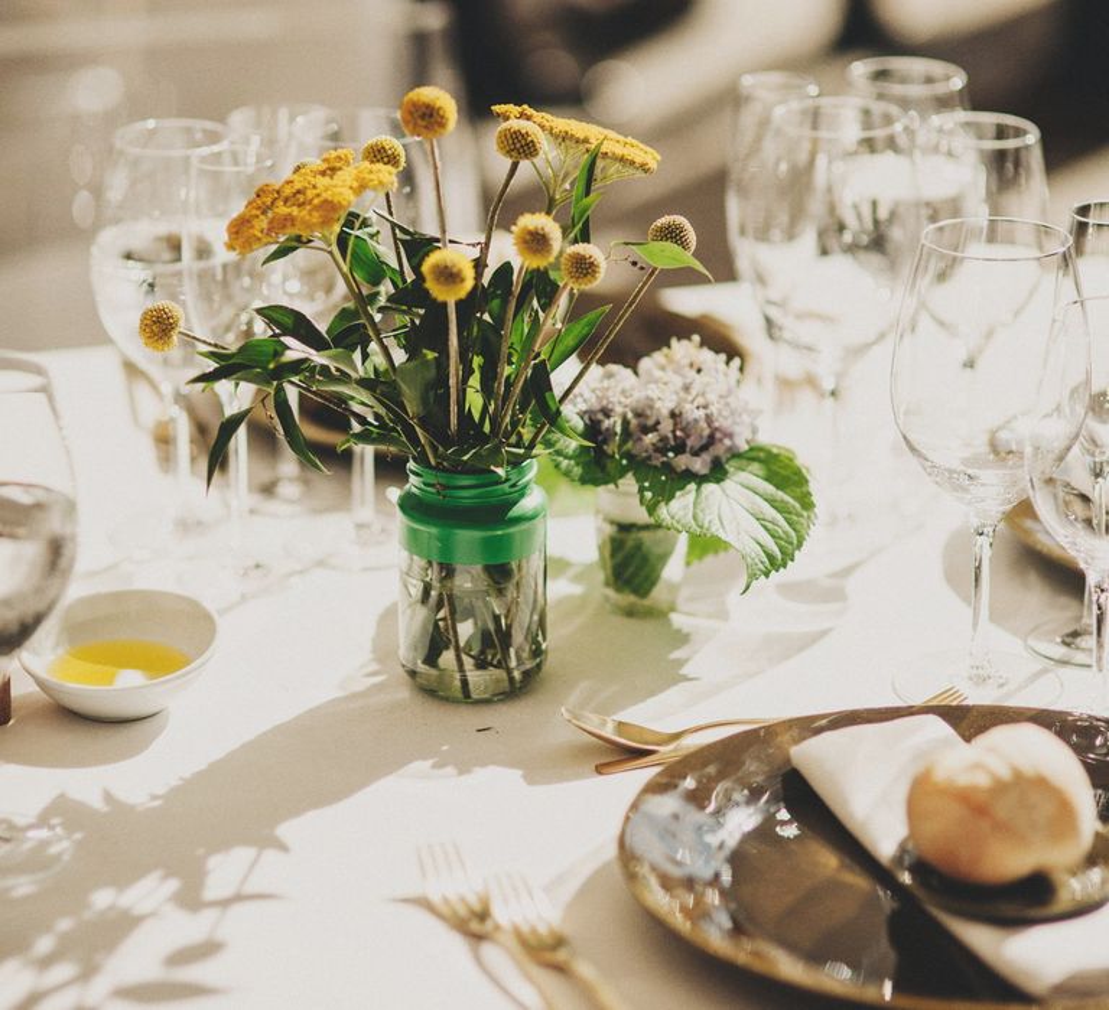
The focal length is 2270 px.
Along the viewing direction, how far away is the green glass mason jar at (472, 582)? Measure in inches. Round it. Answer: 41 in, roughly.
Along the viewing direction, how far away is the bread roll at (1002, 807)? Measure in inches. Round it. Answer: 34 in, roughly.
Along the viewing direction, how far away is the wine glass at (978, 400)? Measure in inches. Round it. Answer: 41 in, roughly.
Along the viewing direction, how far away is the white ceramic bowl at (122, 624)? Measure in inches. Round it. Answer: 43 in, roughly.
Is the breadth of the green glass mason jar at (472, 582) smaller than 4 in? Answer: Yes
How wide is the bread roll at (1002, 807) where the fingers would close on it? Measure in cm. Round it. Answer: About 7 cm, judging by the image.
